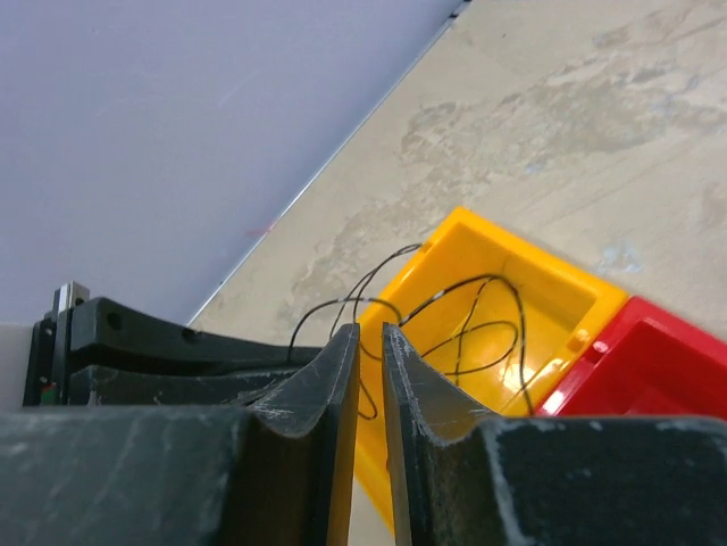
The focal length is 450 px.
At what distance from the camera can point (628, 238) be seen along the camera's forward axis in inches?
11.78

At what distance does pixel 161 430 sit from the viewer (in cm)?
3.3

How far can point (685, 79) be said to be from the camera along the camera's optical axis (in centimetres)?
33.4

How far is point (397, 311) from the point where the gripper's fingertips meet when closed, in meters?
0.141

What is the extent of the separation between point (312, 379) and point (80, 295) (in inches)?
5.61

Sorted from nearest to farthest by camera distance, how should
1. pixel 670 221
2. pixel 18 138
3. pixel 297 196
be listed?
pixel 670 221, pixel 18 138, pixel 297 196

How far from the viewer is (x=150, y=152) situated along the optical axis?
487mm

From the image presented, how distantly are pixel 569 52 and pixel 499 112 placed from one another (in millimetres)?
82

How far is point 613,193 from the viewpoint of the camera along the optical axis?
321 millimetres

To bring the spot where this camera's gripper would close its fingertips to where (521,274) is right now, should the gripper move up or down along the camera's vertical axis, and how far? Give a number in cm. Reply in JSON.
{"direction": "up", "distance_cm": 2.1}

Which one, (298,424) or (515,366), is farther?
(515,366)

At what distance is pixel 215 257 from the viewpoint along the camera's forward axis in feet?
1.900

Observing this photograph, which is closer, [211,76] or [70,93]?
[70,93]

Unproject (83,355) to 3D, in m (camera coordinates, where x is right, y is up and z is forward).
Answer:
(-0.105, -0.027, 0.160)

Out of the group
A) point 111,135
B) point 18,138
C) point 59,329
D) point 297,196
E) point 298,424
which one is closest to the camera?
point 298,424

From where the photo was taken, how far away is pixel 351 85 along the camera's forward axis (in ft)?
1.910

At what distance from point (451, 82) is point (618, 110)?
195 millimetres

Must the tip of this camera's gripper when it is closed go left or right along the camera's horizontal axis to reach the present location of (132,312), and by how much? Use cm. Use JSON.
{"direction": "left", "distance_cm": 9.6}

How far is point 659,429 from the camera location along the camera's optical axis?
0.107 ft

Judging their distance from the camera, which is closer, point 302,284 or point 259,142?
point 302,284

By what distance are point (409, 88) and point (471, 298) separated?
31.9cm

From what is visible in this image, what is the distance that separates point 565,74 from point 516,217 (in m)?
0.157

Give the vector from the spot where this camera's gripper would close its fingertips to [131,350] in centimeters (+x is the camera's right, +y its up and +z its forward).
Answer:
(-9.0, -0.9, 1.9)

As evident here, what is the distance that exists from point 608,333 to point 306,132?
0.471m

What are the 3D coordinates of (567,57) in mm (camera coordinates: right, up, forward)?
(182, 208, 413)

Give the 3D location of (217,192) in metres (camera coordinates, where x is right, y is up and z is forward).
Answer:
(-0.190, 0.107, 0.546)

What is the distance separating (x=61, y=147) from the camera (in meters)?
0.441
